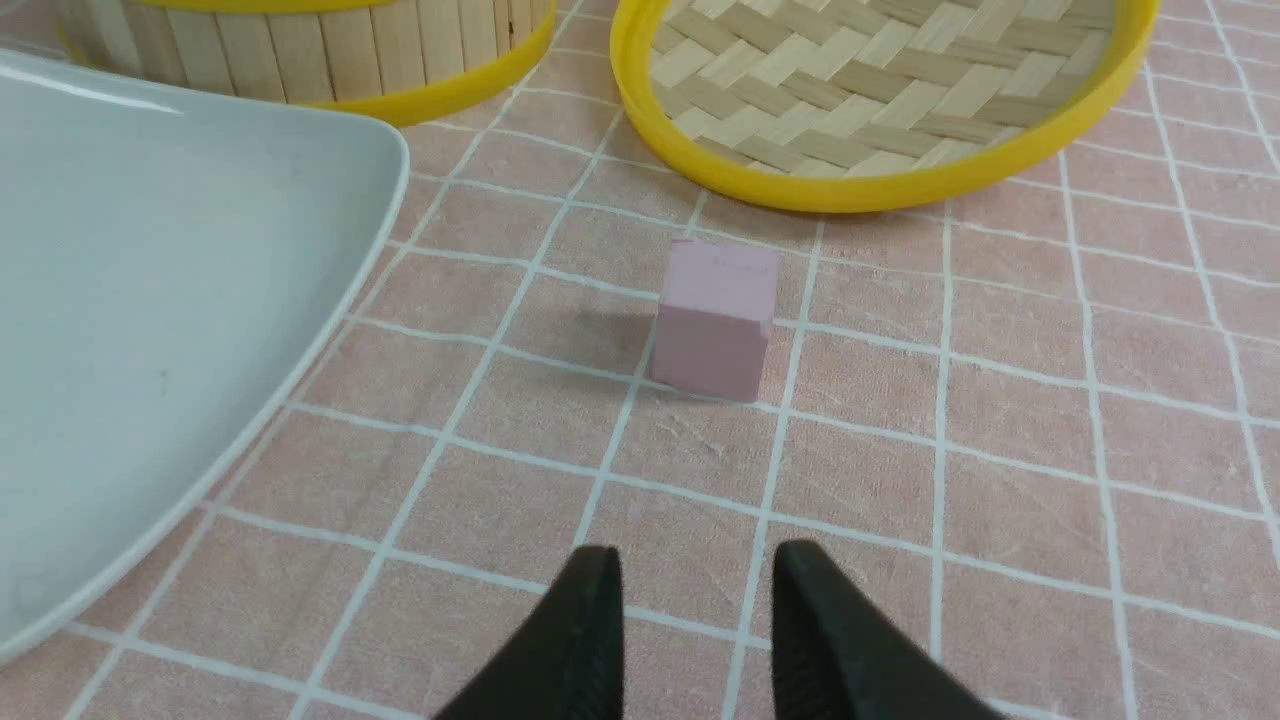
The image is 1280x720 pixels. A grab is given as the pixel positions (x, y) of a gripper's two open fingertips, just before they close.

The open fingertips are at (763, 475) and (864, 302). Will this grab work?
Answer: No

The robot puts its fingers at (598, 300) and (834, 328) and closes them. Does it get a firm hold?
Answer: Yes

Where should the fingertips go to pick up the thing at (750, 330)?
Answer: [[625, 329], [798, 352]]

